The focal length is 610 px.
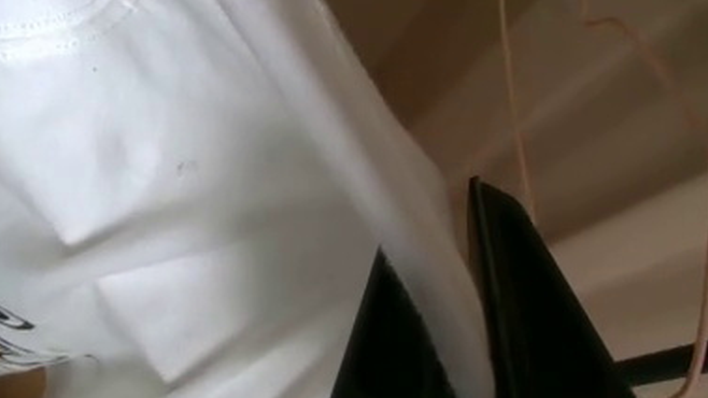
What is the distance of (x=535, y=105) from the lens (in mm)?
553

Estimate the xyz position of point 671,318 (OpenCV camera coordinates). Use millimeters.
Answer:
(339, 127, 610)

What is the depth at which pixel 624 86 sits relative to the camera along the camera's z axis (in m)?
0.483

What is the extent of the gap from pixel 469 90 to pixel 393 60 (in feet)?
0.300

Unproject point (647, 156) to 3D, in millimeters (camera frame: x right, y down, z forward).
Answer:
(258, -38, 511)

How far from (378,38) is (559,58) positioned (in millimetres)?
197

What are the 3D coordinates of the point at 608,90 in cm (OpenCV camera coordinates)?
(21.3, -9.2, 49.4)

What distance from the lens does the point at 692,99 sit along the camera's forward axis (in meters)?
0.453

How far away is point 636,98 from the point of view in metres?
0.482

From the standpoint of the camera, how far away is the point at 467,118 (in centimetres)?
62.0

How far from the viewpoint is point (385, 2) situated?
1.923 feet

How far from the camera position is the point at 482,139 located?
0.622 meters

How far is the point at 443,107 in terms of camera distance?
63.1 cm

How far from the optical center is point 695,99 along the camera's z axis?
450 mm
